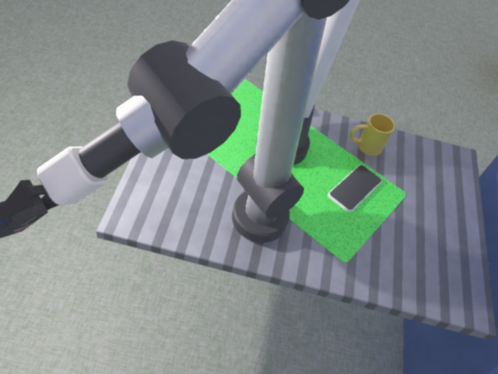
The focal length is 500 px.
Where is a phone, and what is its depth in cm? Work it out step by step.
Position in the image: (355, 188)
Opposite edges: (344, 177), (365, 198)
Size in the image = √((365 - 344)² + (198 - 177)²) = 30 px
Physical size ≈ 6.9 cm
Distance = focal length · physical size / size in the image = 500 · 6.9 / 30 = 115.0 cm
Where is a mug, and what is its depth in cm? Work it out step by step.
Position in the image: (373, 137)
Opposite edges: (361, 150), (381, 114)
Size in the image = √((381 - 361)² + (150 - 114)²) = 41 px
Physical size ≈ 10.2 cm
Distance = focal length · physical size / size in the image = 500 · 10.2 / 41 = 124.4 cm
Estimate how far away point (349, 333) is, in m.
1.68
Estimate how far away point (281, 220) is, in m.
1.07
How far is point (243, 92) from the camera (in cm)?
134.4
